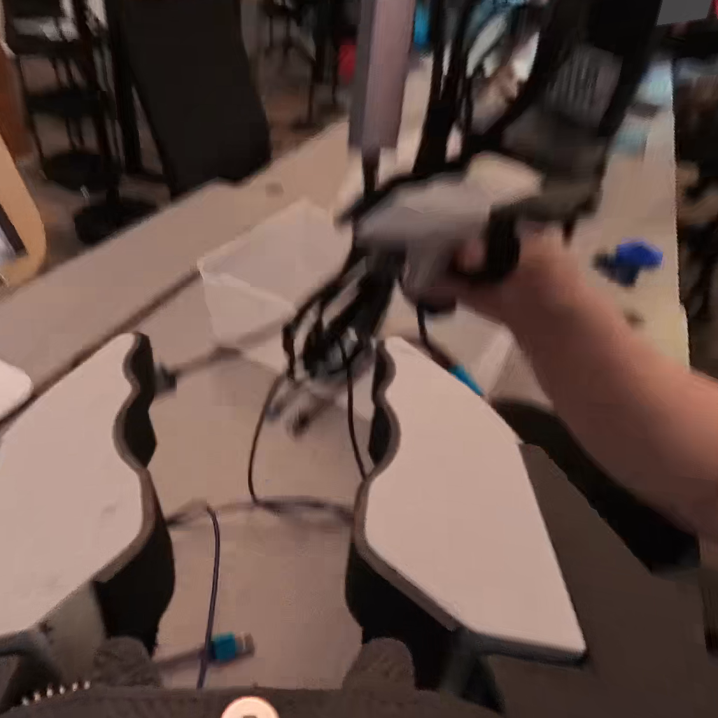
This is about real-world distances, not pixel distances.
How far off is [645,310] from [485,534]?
30.26 inches

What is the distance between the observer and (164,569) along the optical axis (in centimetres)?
7.3

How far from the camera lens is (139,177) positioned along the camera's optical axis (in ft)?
8.509

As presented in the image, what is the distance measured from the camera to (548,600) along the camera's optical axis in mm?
70

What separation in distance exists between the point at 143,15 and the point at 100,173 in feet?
5.808

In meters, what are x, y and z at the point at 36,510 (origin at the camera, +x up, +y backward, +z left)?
(-0.023, -0.069, 0.049)

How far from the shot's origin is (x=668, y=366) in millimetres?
398

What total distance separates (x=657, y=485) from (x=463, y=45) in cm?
35.1

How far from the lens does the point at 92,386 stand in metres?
0.097

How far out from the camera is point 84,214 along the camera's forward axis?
2047 mm

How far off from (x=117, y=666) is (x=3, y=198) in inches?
18.58

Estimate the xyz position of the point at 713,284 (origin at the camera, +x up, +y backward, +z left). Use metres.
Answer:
(0.286, -2.364, -1.354)

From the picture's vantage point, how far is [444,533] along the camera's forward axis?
0.077m

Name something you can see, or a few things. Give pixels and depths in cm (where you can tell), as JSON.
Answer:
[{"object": "light blue plug", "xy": [229, 644], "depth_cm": 32.1}, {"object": "thin blue cable", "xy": [214, 591]}, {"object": "white box", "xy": [263, 285]}]

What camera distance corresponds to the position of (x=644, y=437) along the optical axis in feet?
1.316
